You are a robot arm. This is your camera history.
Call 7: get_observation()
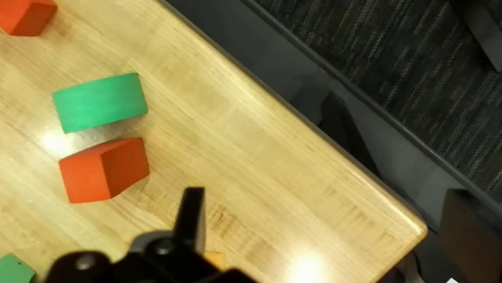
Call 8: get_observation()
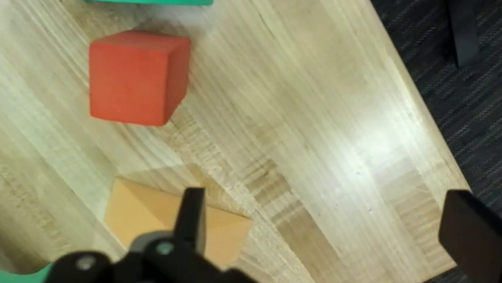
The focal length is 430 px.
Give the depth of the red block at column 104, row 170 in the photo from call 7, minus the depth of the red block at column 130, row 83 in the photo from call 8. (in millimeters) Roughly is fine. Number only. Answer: 122
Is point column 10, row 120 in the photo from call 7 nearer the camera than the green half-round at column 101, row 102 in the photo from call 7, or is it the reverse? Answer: green half-round at column 101, row 102 in the photo from call 7
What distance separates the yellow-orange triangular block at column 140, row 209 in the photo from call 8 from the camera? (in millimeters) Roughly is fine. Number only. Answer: 290
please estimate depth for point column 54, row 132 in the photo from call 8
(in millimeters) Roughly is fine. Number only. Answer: 294
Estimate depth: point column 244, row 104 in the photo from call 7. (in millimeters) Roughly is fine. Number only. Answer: 375
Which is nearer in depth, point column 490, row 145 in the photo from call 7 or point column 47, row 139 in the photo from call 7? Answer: point column 47, row 139 in the photo from call 7
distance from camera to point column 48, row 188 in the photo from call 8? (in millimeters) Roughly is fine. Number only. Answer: 307
